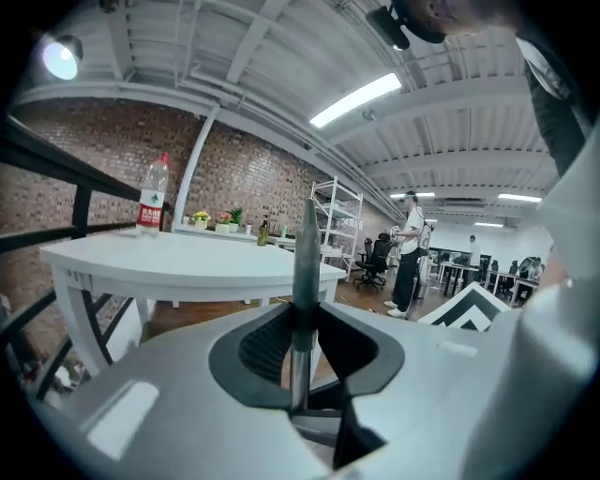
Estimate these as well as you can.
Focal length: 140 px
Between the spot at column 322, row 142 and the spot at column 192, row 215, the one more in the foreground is the spot at column 192, row 215.
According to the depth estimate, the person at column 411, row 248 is 1.51 m from the camera.
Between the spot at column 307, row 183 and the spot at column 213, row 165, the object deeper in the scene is the spot at column 307, row 183.
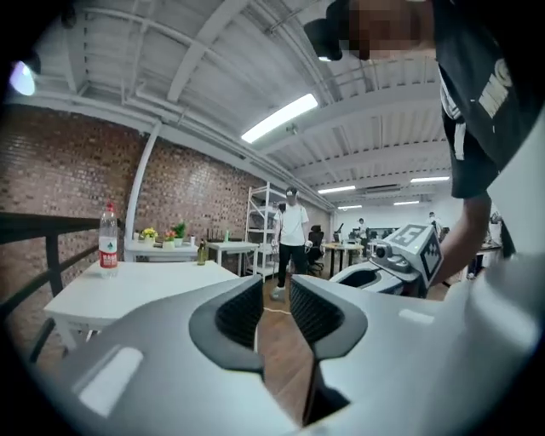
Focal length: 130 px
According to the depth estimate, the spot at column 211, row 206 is 1.81 m from the camera.
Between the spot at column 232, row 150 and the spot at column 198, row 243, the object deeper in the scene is the spot at column 232, row 150.
